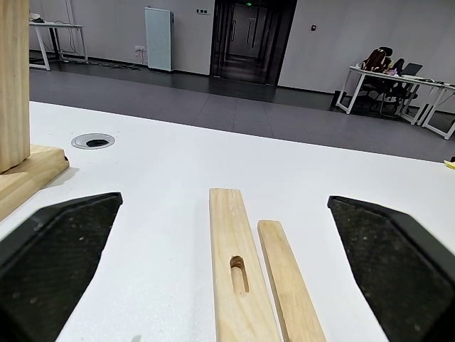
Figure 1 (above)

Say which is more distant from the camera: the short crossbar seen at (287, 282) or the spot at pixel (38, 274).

the short crossbar seen at (287, 282)

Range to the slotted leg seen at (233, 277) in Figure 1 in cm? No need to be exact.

16 centimeters

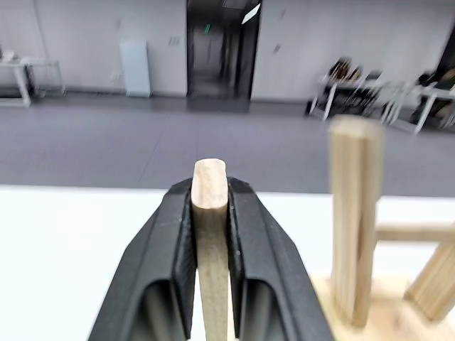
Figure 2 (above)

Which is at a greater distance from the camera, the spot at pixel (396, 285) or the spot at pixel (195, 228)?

the spot at pixel (396, 285)

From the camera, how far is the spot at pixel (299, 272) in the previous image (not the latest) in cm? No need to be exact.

17 centimeters

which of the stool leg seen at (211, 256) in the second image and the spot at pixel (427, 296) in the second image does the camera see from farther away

the spot at pixel (427, 296) in the second image

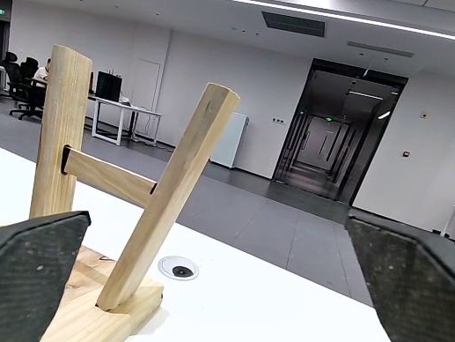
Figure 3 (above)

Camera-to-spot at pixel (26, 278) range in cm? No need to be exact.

6 centimeters

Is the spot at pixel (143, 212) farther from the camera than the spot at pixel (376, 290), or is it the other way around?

the spot at pixel (143, 212)

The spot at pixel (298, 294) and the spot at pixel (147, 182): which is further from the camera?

the spot at pixel (298, 294)

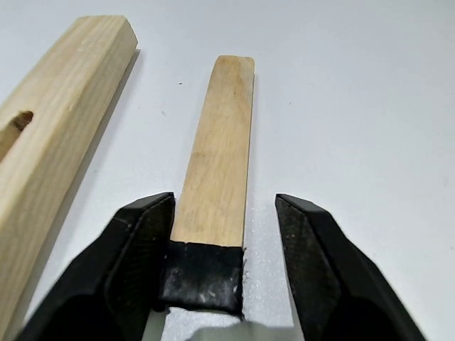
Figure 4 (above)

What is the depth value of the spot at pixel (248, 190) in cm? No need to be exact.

11 centimeters

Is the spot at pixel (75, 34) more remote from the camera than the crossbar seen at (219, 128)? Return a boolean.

true

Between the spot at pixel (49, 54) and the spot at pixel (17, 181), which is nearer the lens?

the spot at pixel (17, 181)

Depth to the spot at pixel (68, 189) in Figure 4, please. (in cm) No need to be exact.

11 centimeters

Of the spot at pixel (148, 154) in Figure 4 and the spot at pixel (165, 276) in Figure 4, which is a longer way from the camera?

the spot at pixel (148, 154) in Figure 4

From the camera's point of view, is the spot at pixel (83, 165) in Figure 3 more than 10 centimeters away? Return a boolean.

true

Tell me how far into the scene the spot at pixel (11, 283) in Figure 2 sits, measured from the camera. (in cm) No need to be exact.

28 centimeters

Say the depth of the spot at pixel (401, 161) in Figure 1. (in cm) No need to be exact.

46 centimeters

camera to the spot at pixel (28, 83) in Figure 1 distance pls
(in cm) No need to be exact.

20 centimeters

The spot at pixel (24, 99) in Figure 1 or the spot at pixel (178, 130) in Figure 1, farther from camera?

the spot at pixel (178, 130) in Figure 1

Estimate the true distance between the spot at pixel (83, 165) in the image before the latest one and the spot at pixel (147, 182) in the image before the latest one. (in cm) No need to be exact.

8 centimeters

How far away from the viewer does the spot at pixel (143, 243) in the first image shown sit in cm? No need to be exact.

19 centimeters

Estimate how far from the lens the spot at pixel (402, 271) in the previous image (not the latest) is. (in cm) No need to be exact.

6 centimeters

